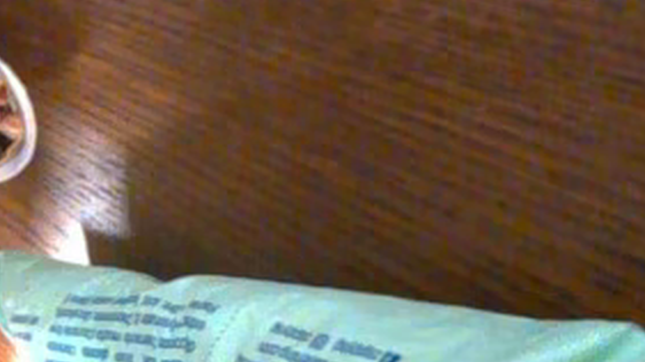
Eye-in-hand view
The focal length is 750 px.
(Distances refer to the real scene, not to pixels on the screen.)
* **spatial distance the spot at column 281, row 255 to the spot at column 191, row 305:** 22 mm
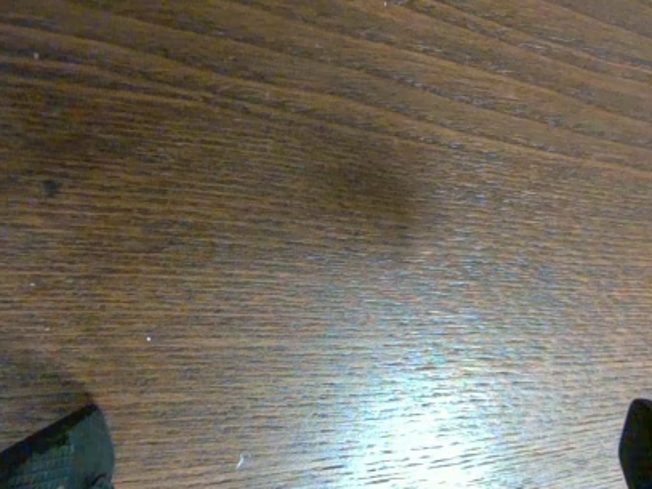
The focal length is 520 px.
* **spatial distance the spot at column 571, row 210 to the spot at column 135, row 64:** 103 mm
